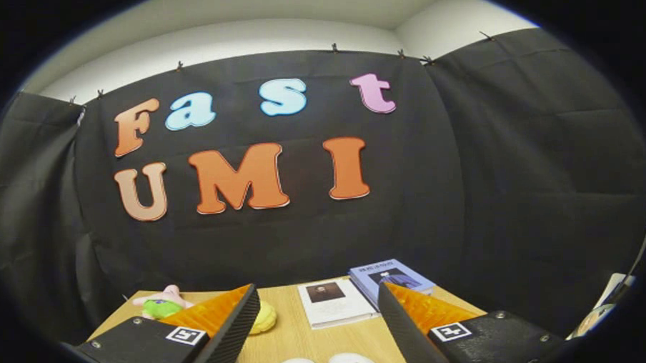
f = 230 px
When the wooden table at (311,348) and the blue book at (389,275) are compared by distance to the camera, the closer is the wooden table.
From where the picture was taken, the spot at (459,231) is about 37.4 inches away.
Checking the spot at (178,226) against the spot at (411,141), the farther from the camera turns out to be the spot at (411,141).
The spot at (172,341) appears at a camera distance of 2.1 inches.
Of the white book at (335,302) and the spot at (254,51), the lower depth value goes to the white book at (335,302).
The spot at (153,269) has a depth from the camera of 27.8 inches.
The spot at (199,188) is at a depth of 30.0 inches.
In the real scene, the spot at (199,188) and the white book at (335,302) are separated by 25.2 inches, point to point.
